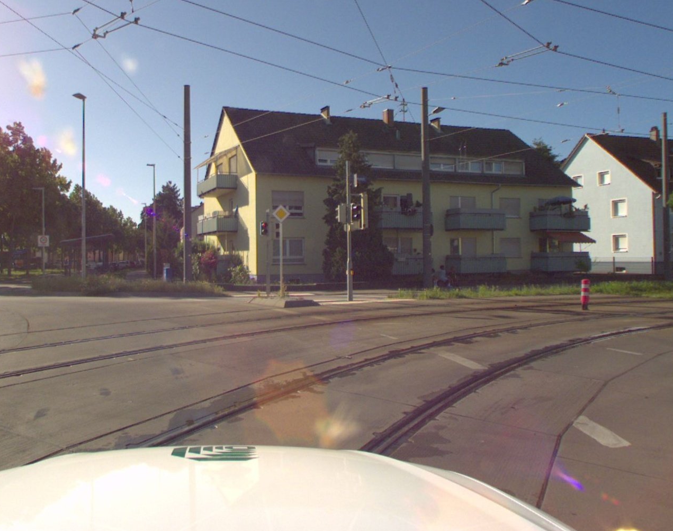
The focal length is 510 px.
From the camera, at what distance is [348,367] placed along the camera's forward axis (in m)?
7.23

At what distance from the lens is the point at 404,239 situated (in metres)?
35.0

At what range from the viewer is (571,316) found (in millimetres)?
14315

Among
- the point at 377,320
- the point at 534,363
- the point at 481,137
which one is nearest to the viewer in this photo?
the point at 534,363

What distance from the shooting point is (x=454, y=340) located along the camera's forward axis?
32.3ft

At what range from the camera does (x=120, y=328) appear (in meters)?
9.53

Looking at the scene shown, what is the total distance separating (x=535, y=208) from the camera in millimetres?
40407

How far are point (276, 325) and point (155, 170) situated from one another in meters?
29.5

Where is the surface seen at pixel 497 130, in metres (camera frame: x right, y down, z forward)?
(12.18, -10.78, 45.75)

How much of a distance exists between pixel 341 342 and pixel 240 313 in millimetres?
4405

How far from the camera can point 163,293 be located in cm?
1962

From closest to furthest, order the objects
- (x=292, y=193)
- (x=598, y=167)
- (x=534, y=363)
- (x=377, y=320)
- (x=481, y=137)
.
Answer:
(x=534, y=363) → (x=377, y=320) → (x=292, y=193) → (x=481, y=137) → (x=598, y=167)

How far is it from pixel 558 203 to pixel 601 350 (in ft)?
110

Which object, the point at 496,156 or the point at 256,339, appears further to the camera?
the point at 496,156

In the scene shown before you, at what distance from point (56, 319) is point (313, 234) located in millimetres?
22100

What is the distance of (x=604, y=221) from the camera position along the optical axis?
49649mm

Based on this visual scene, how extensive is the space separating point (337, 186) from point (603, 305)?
1440cm

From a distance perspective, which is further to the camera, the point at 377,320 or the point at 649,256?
the point at 649,256

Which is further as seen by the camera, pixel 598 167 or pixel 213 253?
pixel 598 167

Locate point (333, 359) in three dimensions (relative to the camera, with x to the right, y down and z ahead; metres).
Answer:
(-0.12, 1.34, 7.69)

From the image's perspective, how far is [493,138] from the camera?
4425cm

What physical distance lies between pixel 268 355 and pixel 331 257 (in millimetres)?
20315

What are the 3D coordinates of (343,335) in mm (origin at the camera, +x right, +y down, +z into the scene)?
(33, 1276, 9870)
